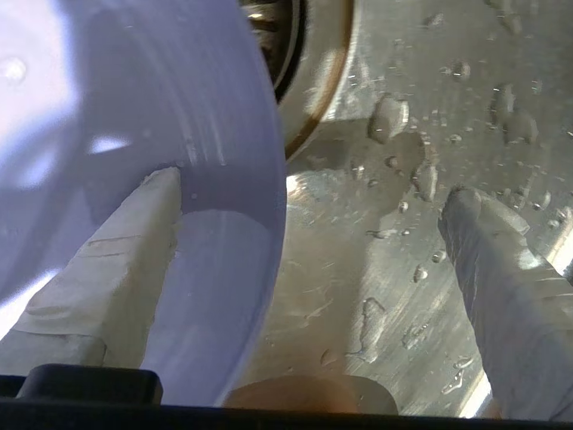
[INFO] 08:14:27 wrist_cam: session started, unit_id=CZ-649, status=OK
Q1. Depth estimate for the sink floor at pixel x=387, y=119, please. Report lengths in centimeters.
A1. 15.7 centimeters

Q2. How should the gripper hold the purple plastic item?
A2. Gently, by its rim

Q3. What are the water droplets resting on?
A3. The water droplets are on the metal surface of the sink.

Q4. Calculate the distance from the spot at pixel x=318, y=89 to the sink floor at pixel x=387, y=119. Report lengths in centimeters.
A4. 3.3 centimeters

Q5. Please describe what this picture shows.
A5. A gripper with two pale, wrapped fingers is positioned over a wet metal sink, with a purple, smooth, round-edged item at the left and part of a drain visible at the top.

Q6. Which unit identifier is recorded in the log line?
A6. CZ-649

